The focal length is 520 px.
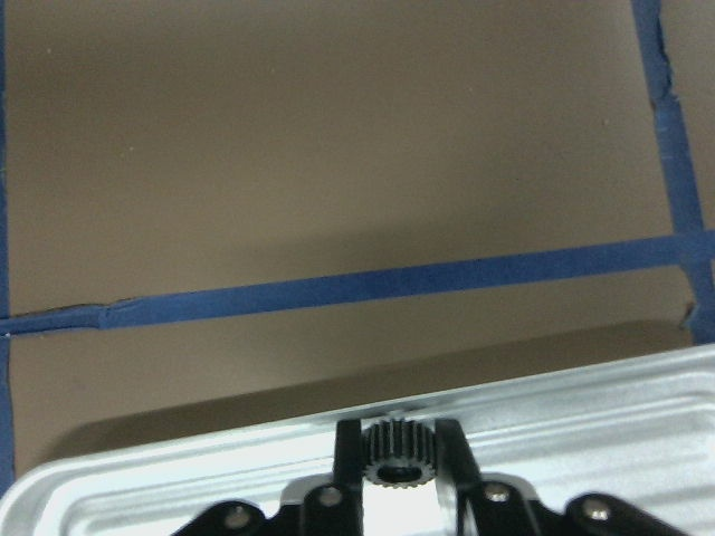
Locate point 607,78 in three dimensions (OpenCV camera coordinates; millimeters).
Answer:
(86, -66, 180)

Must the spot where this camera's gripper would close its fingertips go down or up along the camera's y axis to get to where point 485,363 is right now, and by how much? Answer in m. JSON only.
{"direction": "up", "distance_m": 0.026}

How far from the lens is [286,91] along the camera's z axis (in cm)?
18.9

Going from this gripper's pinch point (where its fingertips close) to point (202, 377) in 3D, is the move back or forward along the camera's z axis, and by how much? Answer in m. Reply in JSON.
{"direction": "forward", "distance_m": 0.019}

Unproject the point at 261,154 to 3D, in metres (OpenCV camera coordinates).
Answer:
(-0.035, -0.041, 0.187)

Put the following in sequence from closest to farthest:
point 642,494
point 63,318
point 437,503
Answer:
1. point 437,503
2. point 642,494
3. point 63,318

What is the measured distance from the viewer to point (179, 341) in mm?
181

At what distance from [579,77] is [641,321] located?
86 mm

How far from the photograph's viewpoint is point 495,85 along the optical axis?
18.3 centimetres

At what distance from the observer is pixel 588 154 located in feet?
0.582

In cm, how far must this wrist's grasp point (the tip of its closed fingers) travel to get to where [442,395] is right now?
2.3

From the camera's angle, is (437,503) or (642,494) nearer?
(437,503)

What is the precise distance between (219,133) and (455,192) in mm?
88

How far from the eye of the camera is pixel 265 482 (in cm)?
17.2

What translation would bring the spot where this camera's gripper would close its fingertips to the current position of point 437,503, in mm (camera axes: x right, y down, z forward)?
(5, -7, -49)

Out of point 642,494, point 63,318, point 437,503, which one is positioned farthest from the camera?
point 63,318

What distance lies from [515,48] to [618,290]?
91mm

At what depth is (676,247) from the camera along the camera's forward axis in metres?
0.171

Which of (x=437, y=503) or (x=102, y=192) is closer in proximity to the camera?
(x=437, y=503)

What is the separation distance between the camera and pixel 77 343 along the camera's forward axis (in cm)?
18.4

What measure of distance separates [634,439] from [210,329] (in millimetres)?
143

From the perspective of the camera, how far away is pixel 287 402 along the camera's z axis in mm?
176

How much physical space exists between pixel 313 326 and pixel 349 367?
0.019 meters

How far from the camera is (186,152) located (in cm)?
18.9

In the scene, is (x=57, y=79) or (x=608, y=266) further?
(x=57, y=79)

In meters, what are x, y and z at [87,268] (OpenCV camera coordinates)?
(-0.098, 0.000, 0.187)

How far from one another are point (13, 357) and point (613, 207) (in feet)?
0.710
